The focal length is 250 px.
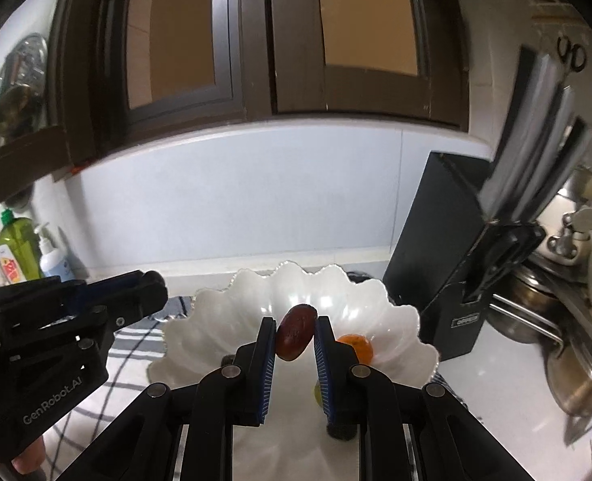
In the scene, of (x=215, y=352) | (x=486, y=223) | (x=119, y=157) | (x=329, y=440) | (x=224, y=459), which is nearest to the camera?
(x=224, y=459)

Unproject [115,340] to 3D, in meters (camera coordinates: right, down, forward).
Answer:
(-0.287, 0.153, 0.296)

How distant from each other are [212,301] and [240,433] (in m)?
0.17

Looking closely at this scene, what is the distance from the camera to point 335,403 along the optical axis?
0.07 metres

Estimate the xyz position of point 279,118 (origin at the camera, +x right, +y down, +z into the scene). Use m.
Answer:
(-0.025, -0.187, 0.349)

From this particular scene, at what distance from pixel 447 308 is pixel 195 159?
13.97 inches

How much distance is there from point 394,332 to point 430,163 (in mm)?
187

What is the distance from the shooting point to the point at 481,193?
0.15 m

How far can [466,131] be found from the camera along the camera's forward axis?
361mm

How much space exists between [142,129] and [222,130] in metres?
0.23

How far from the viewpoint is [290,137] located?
306 millimetres

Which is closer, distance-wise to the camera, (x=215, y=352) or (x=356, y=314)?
(x=215, y=352)

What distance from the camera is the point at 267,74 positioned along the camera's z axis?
31.7 cm

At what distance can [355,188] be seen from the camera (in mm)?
346

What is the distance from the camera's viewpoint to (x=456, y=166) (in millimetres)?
193

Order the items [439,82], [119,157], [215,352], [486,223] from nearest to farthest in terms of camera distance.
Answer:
[486,223] → [215,352] → [119,157] → [439,82]

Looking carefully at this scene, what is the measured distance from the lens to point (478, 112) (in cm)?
31.8

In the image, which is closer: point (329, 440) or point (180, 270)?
point (329, 440)

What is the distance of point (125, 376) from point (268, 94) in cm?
45.5

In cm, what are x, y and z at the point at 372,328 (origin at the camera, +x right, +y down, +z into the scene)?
(9.2, 10.4, 27.7)

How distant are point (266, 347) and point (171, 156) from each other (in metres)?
0.31

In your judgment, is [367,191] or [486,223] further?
[367,191]

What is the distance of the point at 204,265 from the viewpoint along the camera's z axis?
38.3 cm
